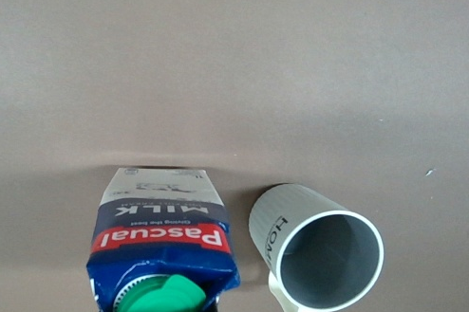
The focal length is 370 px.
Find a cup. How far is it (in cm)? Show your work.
Position in the image: (339, 259)
Opposite edges: (285, 184), (347, 306)
Apparent size = sqrt((347 - 285)^2 + (306 - 184)^2) = 137 px
True size: about 11.5 cm
Distance from the camera = focal length * true size / apparent size = 370 * 11.5 / 137 = 31.1 cm
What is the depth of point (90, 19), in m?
0.30
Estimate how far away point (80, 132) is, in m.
0.33
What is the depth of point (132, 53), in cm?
31.3
